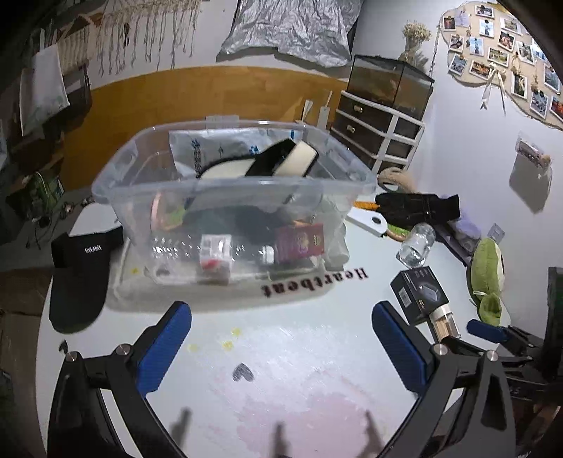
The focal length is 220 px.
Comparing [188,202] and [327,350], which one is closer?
[188,202]

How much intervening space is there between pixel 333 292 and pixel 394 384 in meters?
0.210

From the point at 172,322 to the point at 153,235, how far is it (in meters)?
0.220

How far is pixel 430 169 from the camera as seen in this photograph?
665 millimetres

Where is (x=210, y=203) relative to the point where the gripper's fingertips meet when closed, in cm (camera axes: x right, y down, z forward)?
(-8.1, -7.9, 10.9)

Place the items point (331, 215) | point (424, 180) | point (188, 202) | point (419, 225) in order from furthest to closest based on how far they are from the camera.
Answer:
point (424, 180) > point (419, 225) > point (331, 215) > point (188, 202)

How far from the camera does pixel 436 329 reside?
322 millimetres

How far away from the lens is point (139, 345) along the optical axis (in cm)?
6.5

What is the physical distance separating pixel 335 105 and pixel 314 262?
81.7cm

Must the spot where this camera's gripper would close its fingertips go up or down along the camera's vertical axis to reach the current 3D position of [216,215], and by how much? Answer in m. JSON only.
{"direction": "up", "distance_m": 0.067}

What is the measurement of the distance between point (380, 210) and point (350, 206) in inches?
12.98

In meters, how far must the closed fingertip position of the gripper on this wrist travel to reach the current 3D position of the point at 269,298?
0.239

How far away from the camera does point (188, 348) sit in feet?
0.899

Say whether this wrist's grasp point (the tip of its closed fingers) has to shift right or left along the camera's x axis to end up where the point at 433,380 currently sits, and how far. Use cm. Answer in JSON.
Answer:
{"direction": "right", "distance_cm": 5.2}

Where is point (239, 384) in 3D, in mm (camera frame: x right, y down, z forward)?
(-57, 200, 251)

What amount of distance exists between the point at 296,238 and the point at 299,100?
0.972 metres

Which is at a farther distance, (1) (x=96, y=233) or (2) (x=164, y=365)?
(1) (x=96, y=233)

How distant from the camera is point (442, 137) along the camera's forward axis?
1.862 ft

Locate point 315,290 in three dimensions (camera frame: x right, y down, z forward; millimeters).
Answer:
(64, 89, 385)

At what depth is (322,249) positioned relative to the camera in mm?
387

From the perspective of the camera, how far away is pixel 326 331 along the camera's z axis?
12.94 inches

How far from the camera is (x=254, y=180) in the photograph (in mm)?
217

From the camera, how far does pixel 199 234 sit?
0.290 metres

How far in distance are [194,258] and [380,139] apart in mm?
700

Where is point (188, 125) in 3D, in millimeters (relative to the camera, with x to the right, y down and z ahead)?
(-185, -234, 362)

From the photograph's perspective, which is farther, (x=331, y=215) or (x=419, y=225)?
(x=419, y=225)

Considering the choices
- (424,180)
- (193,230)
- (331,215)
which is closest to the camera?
(193,230)
